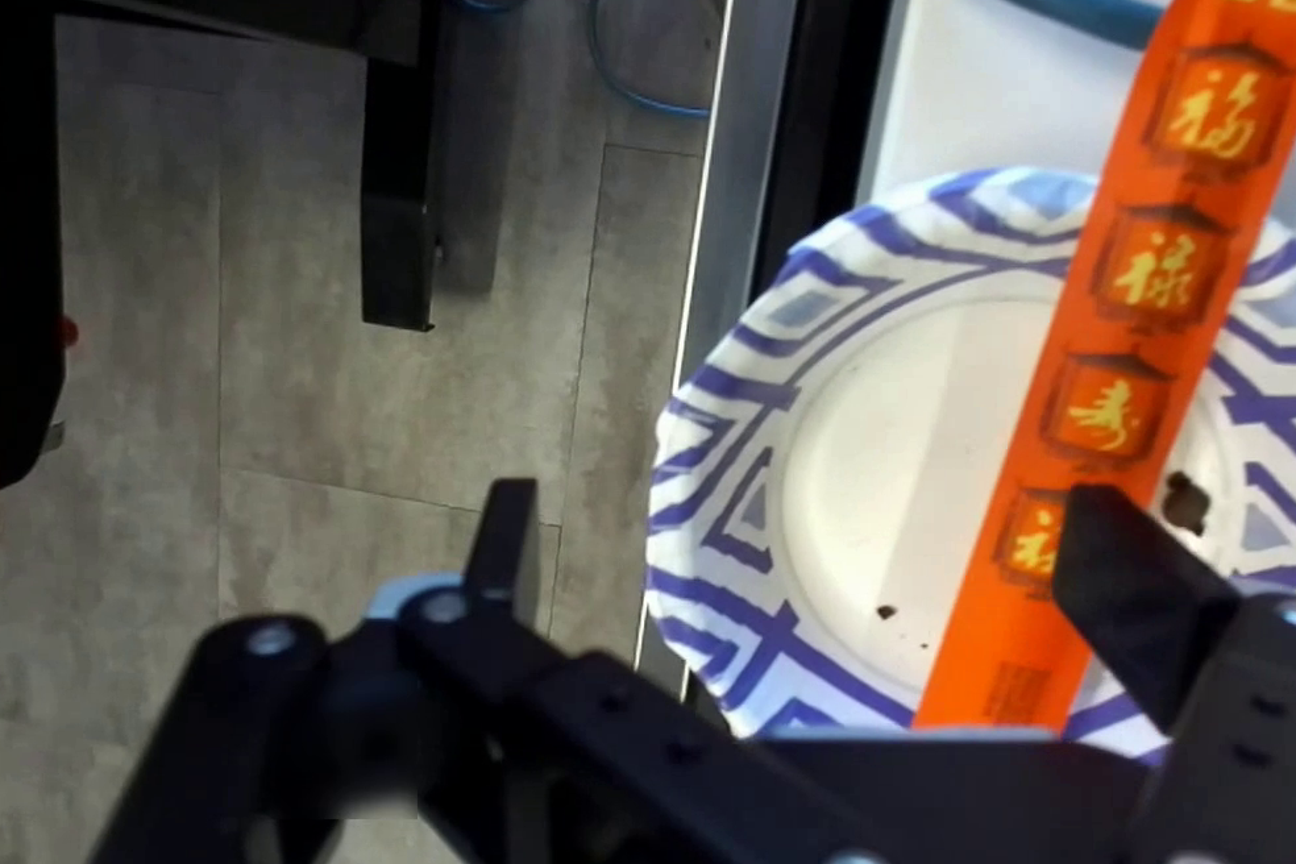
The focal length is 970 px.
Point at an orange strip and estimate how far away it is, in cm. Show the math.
Pixel: (1236, 59)
Endpoints: (1062, 293), (1208, 356)
Size in the image = sqrt((1208 - 1062)^2 + (356 - 293)^2) = 159 px
Real size ≈ 2.9 cm
Distance from the camera = focal length * real size / size in the image = 970 * 2.9 / 159 = 17.7 cm
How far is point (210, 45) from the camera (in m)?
1.123
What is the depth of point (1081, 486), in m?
0.155
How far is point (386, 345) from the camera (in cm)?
118.3
